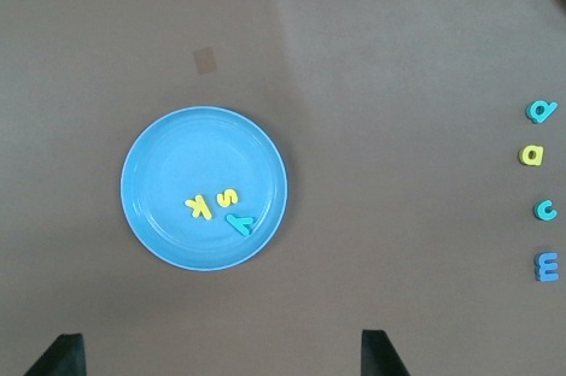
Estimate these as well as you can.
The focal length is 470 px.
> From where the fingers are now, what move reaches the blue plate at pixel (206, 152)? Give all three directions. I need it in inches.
1.9 left, 1.6 up, 16.1 forward
